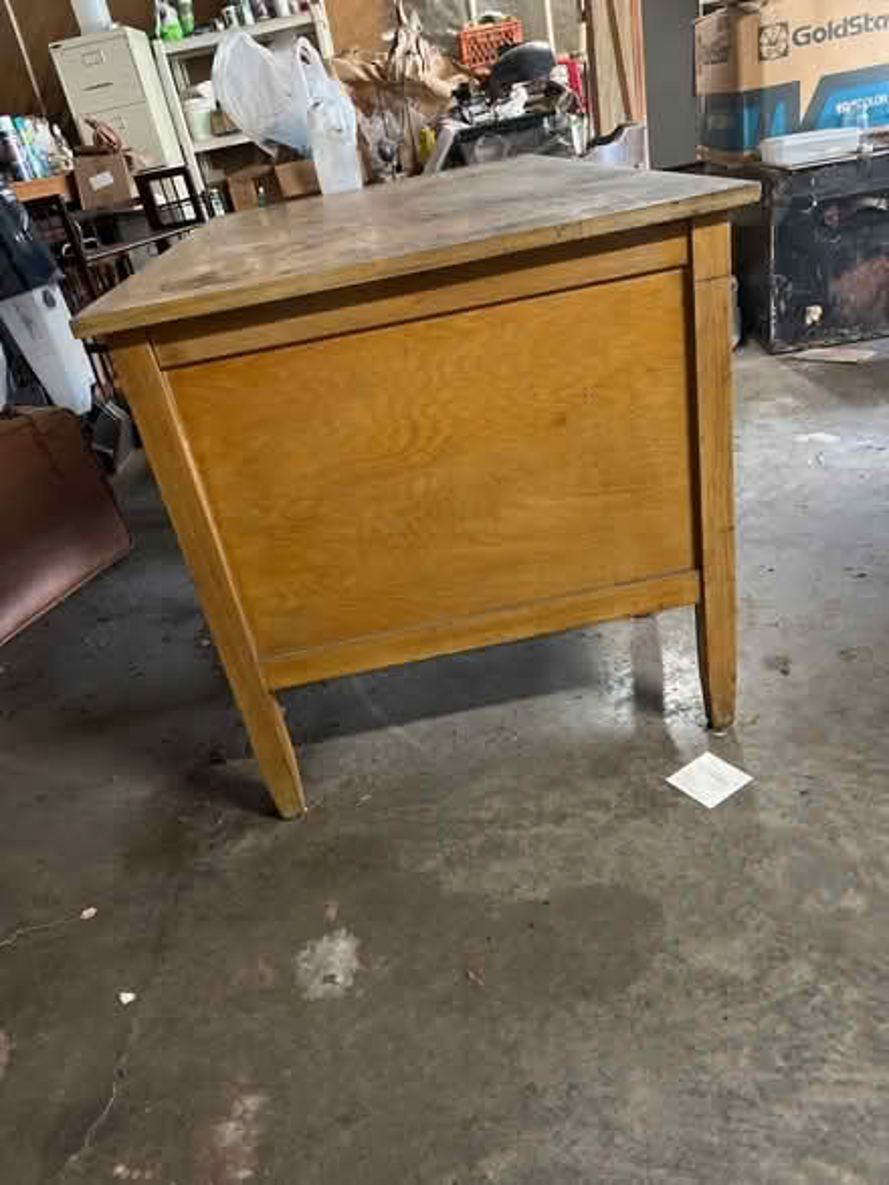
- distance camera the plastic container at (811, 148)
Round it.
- 3.0 m.
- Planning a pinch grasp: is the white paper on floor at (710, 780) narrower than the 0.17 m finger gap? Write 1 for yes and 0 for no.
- 1
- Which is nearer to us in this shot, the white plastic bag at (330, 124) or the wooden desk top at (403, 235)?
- The wooden desk top.
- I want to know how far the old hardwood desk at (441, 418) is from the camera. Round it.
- 1.4 m.
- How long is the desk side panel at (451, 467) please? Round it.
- 0.6 m.
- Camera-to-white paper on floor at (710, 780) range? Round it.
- 1.6 m.
